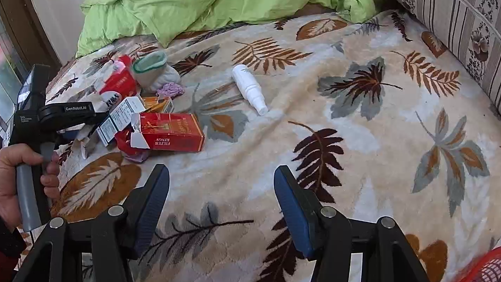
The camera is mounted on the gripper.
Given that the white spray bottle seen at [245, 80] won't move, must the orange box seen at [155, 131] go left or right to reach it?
right
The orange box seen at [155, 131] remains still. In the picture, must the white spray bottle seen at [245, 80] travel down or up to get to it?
down
